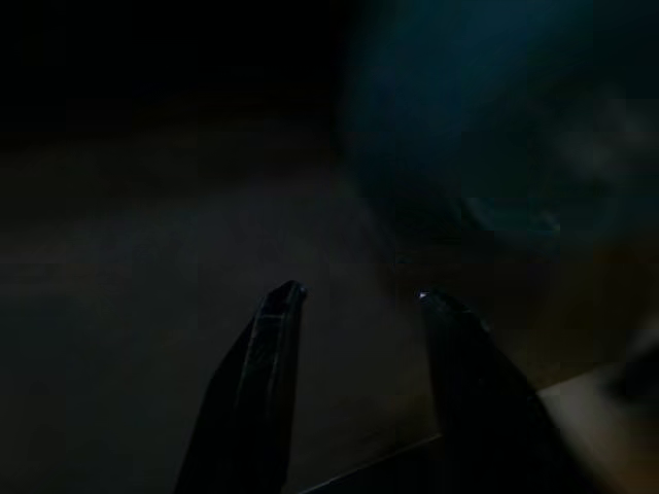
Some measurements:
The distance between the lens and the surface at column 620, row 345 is 837 mm.
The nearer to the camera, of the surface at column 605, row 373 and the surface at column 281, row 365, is the surface at column 281, row 365.
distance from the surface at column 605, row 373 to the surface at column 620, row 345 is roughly 69 mm
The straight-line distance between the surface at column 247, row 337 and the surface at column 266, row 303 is 12 mm.
